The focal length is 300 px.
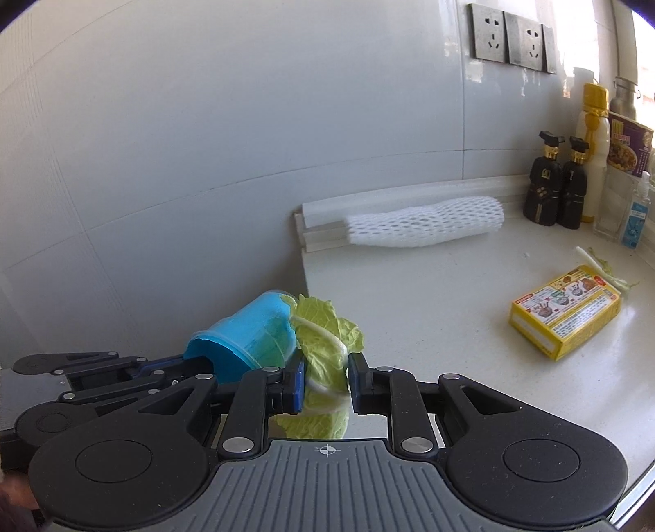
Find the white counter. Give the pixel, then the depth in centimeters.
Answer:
(430,295), 31.7 centimeters

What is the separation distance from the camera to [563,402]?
18.5 centimetres

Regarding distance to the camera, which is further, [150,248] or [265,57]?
[150,248]

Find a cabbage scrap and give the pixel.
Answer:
(606, 270)

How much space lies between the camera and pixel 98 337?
0.474m

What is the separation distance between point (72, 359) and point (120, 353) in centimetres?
43.5

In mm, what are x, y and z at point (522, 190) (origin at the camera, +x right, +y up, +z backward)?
(325, 152, -418)

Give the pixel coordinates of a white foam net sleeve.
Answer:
[426, 227]

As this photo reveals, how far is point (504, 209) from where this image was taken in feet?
1.415

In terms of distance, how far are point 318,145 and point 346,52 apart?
0.419 ft

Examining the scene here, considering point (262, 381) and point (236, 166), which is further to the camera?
point (236, 166)

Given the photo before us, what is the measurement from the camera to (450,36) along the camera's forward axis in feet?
0.920

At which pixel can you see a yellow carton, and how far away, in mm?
(567, 313), 223 mm

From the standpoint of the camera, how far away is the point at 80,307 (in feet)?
1.412

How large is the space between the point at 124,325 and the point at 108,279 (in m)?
0.102

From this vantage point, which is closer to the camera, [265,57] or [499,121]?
[265,57]

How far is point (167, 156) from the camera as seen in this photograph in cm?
32.9

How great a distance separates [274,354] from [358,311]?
141 mm

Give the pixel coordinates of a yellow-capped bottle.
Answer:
[592, 147]

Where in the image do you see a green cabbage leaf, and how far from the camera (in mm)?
[324, 340], 121 mm

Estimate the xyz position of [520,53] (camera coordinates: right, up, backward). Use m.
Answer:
(0.281, 0.332, -0.283)

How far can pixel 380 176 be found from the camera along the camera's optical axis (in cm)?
39.3

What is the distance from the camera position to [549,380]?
20.5 centimetres
